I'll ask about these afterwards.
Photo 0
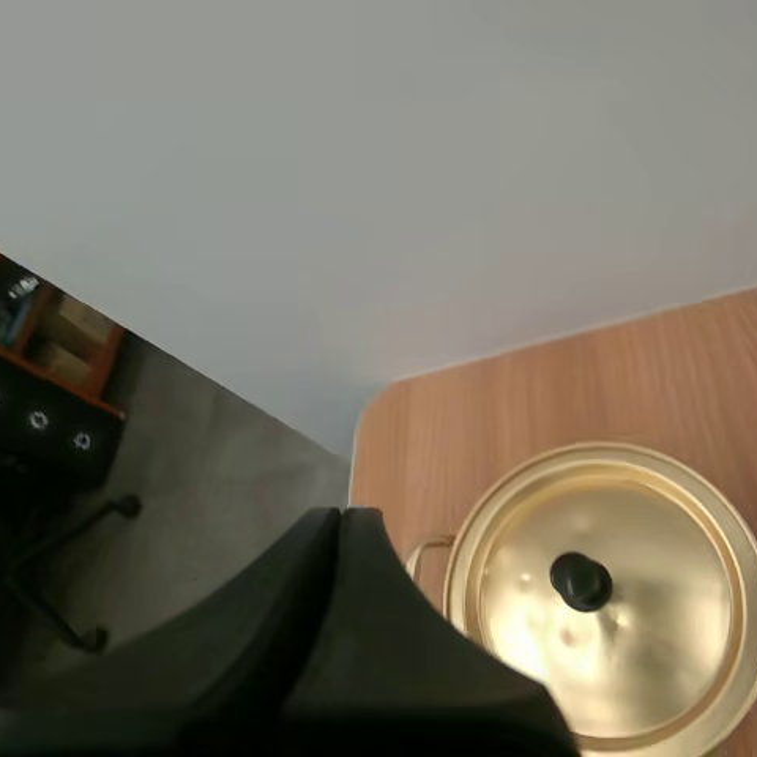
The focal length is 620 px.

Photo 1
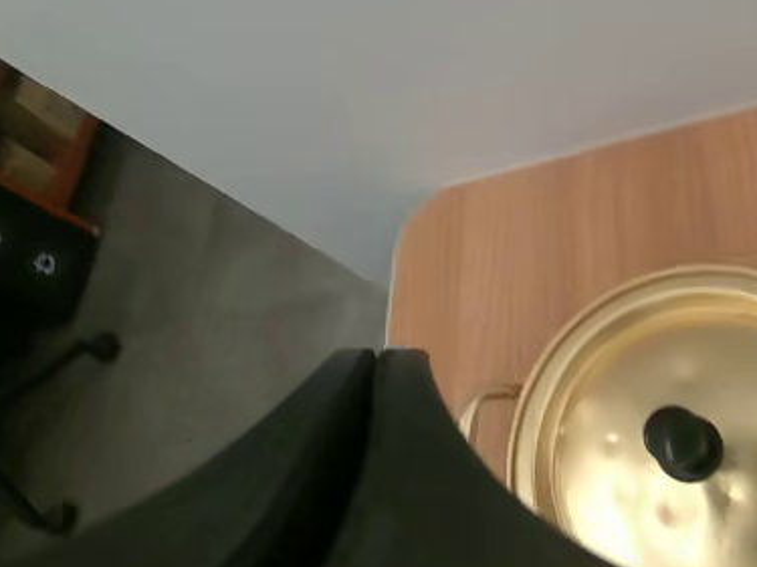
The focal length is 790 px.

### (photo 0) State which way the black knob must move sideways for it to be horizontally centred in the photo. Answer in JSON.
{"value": "left"}

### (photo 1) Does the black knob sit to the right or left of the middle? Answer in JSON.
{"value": "right"}

